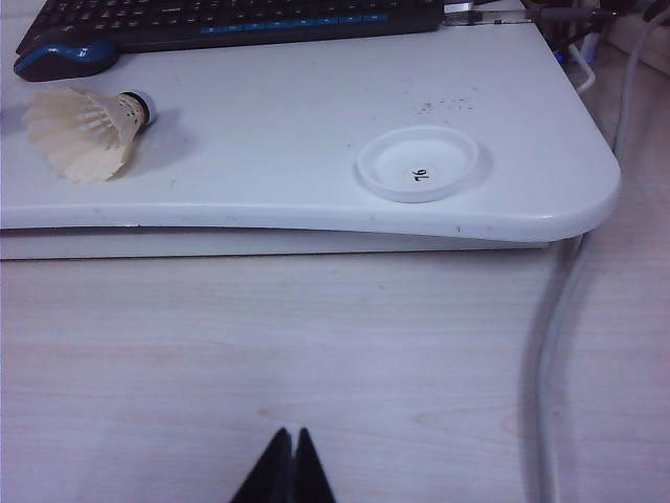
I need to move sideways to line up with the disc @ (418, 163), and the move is 0.050 m to the right.
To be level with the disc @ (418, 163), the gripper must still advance 0.204 m.
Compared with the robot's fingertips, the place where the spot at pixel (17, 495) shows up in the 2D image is lower.
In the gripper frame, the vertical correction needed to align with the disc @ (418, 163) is 0.021 m down.
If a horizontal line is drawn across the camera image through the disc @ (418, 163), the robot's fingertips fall below it.
